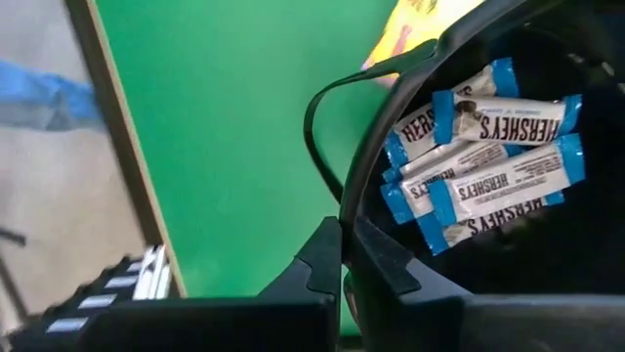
Up or down: where is the yellow packet at <422, 18> in the image relative to the white-blue candy packet at <404, 194>?
(1) down
(2) up
2
In the photo, is the thin blue-edged packet at <541, 171> further right or further left than the white-blue candy packet at <404, 194>?
(1) left
(2) right
2
When the yellow packet at <422, 18> is moved to the thin blue-edged packet at <541, 171>, does it go right or left in the photo?
(1) right
(2) left
1
Down or up: in the picture, where is the yellow packet at <422, 18> compared with the thin blue-edged packet at <541, 171>?
(1) up
(2) down
1
